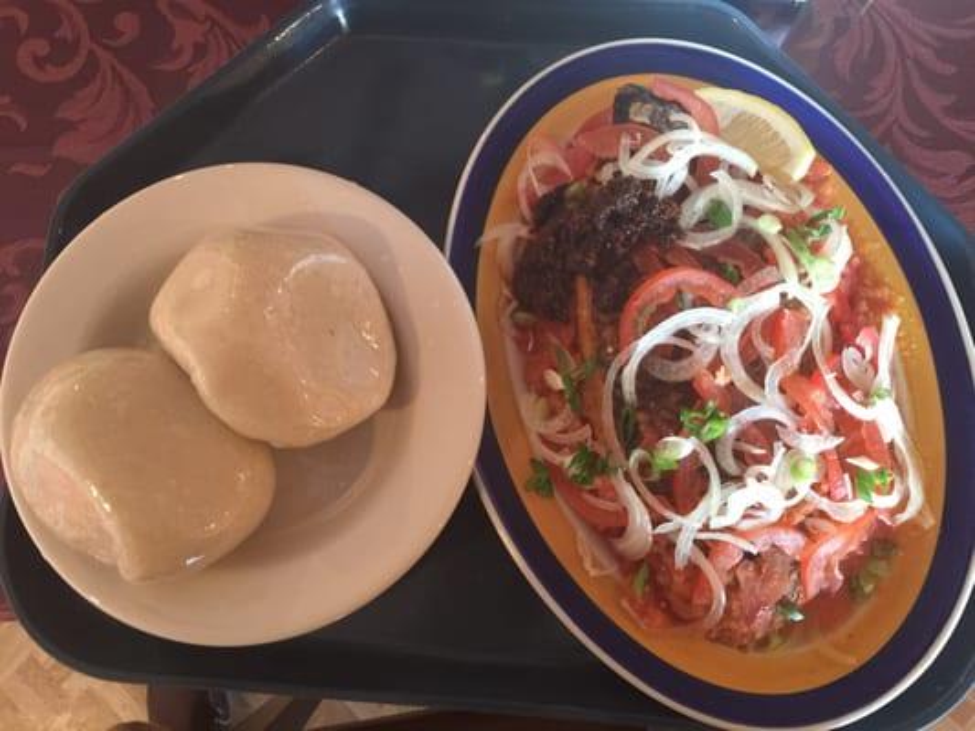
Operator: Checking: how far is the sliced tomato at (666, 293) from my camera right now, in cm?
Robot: That's 52.4 centimetres.
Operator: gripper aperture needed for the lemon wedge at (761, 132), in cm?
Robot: Probably around 2.5 centimetres.
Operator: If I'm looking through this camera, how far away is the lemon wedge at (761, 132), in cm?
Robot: Looks like 56.9 centimetres.
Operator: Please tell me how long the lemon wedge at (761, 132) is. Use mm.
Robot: It measures roughly 57 millimetres.
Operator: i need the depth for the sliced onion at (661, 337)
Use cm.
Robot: It's roughly 51.9 centimetres from the lens.
